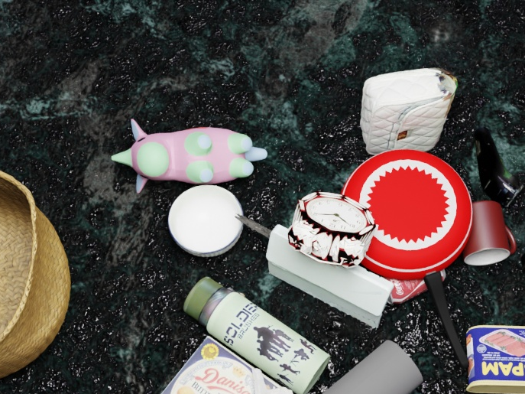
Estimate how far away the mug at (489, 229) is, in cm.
113.4
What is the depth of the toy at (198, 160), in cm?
114.4
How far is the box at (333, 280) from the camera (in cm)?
105.9
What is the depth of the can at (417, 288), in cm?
110.7
